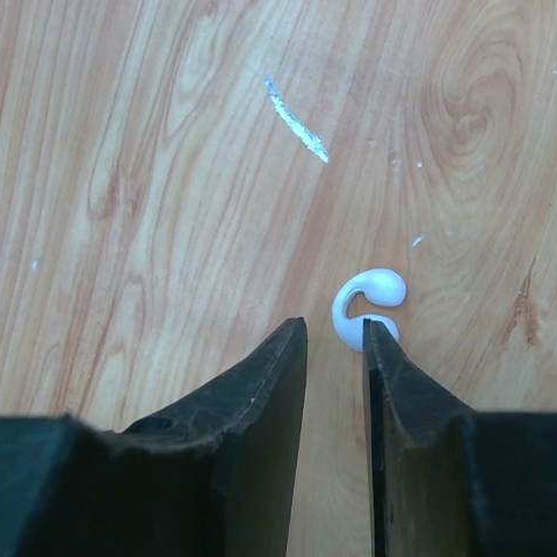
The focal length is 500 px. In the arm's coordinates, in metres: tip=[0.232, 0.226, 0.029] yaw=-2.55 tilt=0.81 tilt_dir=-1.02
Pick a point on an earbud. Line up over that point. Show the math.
Earbud: pixel (382, 284)
Spot straight below the gripper: (332, 325)
Gap right in the image ≈ 0.017 m
Gap up in the image ≈ 0.014 m
Image right, in the arm's axes = (cos(yaw), sin(yaw)) = (cos(-2.55), sin(-2.55)) = (-0.830, -0.558)
Image up, in the arm's axes = (-sin(yaw), cos(yaw)) = (0.558, -0.830)
Move = gap right × image right + gap up × image up = 0.017 × (-0.830, -0.558) + 0.014 × (0.558, -0.830) = (-0.006, -0.021) m
Goal = tip + move = (0.232, 0.226) + (-0.006, -0.021) = (0.226, 0.205) m
Distance to move = √((-0.006)² + (-0.021)²) = 0.022 m
Lined up already (within 0.02 m)? 0.022 ≥ 0.02, so no
